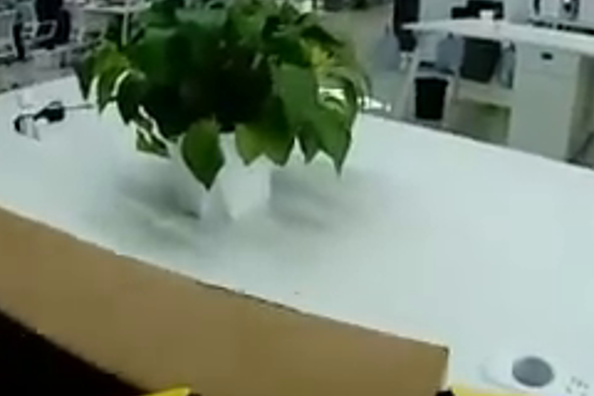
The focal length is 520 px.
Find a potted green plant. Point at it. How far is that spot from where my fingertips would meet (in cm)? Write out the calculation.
Where the fingertips would meet: pixel (360, 379), depth ≈ 12.8 cm
Potted green plant: pixel (223, 87), depth ≈ 58.4 cm
Forward = object depth − fingertip depth = 58.4 − 12.8 = 45.6 cm
Right of the fingertips ≈ -11.8 cm
Down from the fingertips ≈ -14.5 cm
Total distance = √(forward² + right² + down²) = √(45.6² + (-11.8)² + (-14.5)²) = 49.3 cm
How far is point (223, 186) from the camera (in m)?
0.672
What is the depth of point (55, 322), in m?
0.140
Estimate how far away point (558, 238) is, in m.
0.639
